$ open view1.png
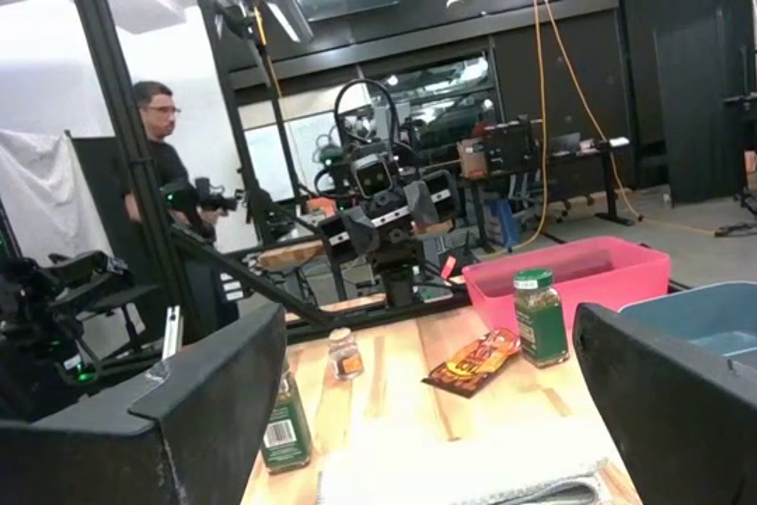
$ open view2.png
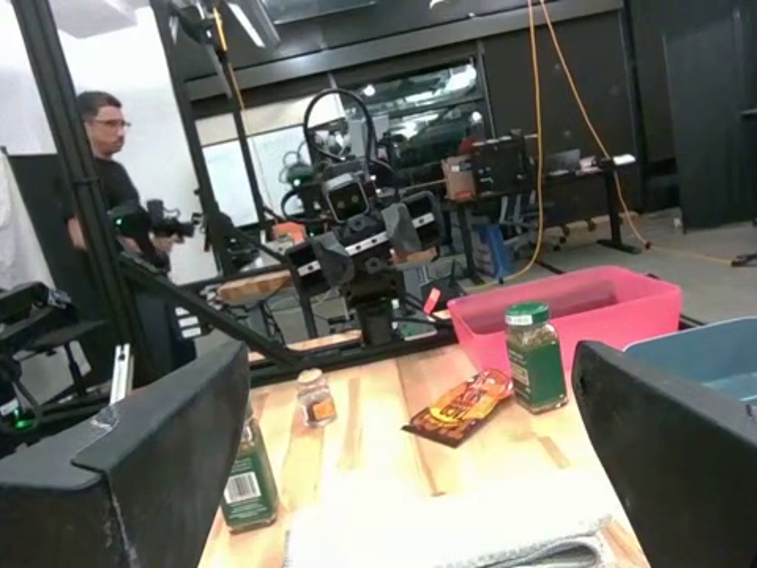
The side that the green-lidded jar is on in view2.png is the right.
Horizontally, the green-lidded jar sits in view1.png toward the right.
